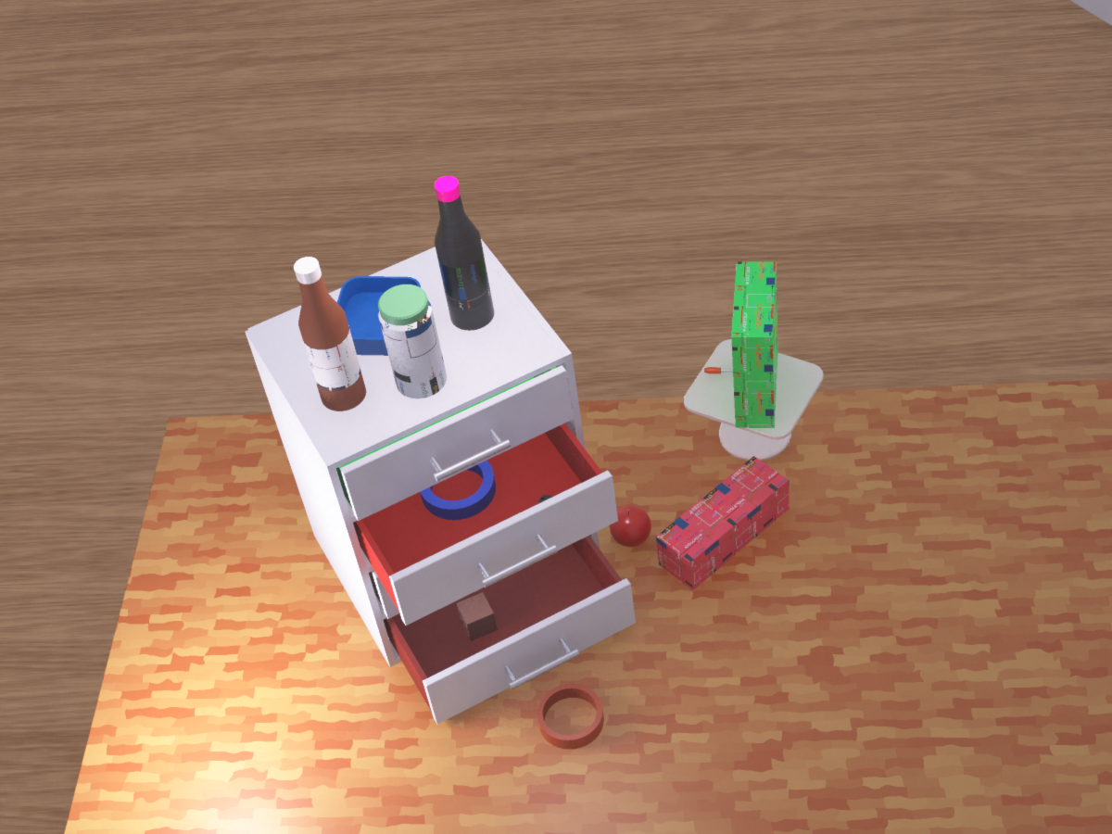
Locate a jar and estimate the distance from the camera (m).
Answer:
(411, 341), 2.174 m

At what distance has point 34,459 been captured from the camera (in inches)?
153.55

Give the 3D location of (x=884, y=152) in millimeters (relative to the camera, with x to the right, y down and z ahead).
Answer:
(806, -649, 4285)

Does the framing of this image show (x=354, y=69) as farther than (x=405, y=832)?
Yes

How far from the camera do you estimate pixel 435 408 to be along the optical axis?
2246mm

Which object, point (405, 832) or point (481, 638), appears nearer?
point (405, 832)

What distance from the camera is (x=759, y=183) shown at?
13.974 feet

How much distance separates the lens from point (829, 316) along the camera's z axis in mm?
3933

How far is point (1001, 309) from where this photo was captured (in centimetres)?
389.2

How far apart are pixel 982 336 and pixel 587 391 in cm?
87.8

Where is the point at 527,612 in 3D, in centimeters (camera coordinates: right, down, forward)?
(-4.1, 28.7, 255.5)

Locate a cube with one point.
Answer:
(476, 616)

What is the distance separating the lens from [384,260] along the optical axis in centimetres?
421.6

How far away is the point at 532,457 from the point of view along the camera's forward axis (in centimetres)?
246.2

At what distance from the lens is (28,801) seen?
3308mm

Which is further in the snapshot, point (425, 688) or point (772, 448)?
point (772, 448)

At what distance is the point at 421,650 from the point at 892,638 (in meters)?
0.675

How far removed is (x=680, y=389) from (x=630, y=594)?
1407 millimetres

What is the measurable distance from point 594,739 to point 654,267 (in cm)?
187.3
